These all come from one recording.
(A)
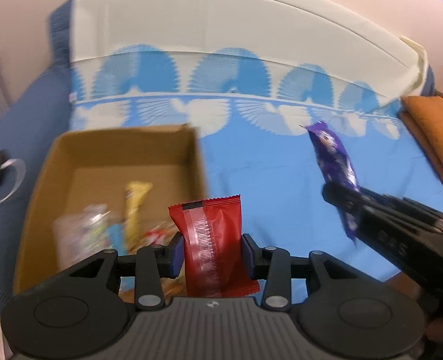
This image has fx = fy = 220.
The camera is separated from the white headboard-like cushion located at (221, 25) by 531 mm.
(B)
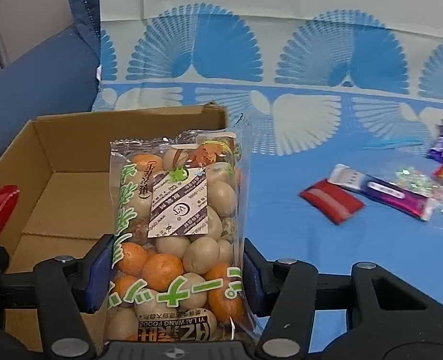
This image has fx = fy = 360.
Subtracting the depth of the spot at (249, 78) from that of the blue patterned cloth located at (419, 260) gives -272 mm.
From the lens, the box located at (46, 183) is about 495 mm away.
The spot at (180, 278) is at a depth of 119 mm.
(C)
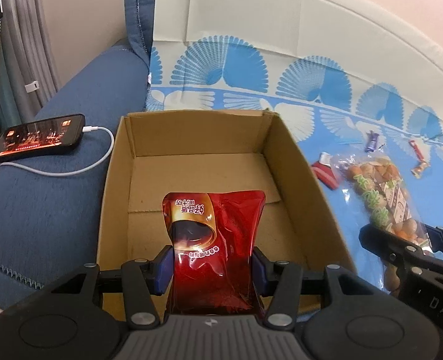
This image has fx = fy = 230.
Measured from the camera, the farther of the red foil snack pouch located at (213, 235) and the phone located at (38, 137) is the phone.
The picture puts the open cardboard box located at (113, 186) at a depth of 289 mm.
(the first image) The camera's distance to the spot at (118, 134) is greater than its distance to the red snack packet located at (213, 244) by 238 mm.
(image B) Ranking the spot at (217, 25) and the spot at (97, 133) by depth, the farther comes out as the spot at (217, 25).
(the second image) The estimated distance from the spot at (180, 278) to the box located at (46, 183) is 451 mm.
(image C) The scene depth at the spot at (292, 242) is 357 mm.
